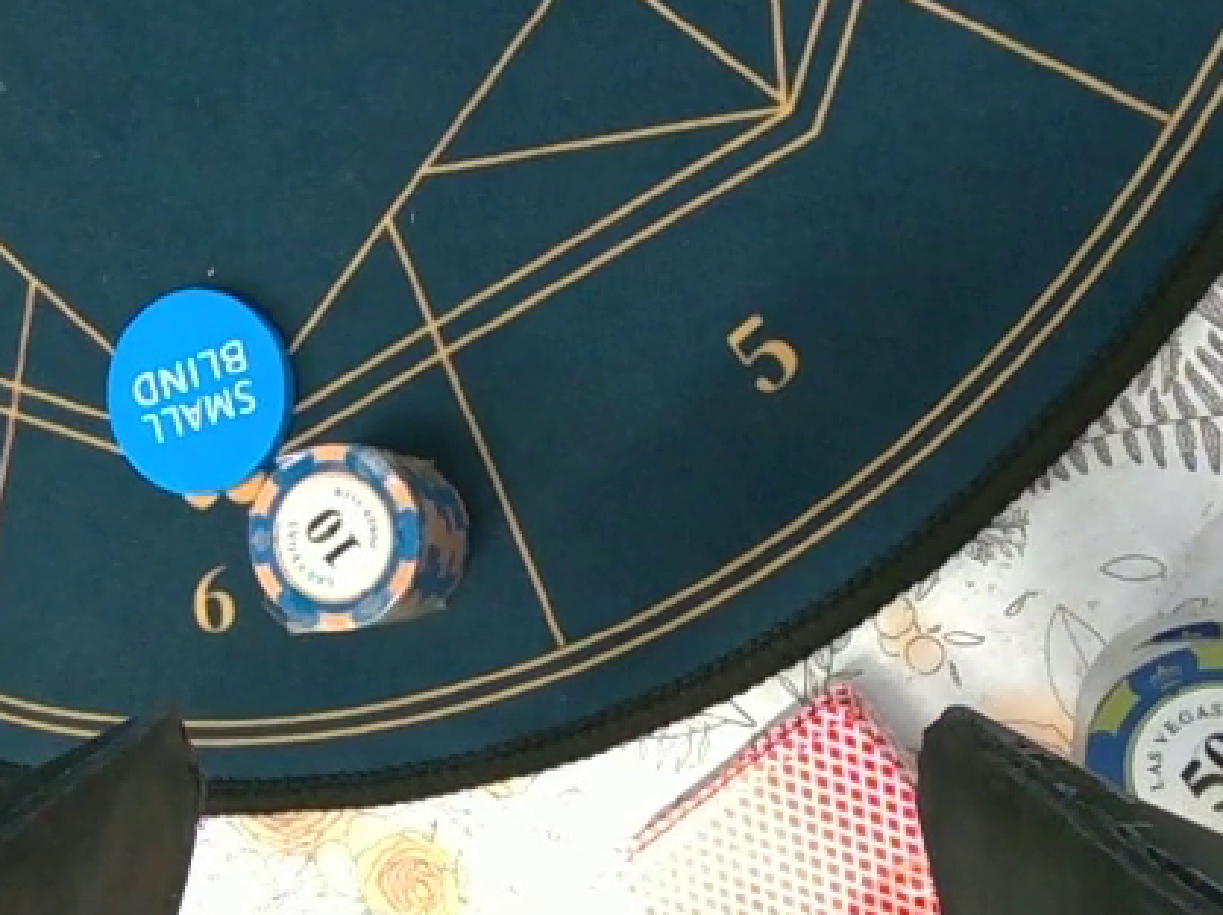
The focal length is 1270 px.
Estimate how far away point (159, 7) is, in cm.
31.5
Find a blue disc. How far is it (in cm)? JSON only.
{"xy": [197, 373], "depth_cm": 31.1}
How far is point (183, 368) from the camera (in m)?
0.312
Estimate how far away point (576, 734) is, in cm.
29.4
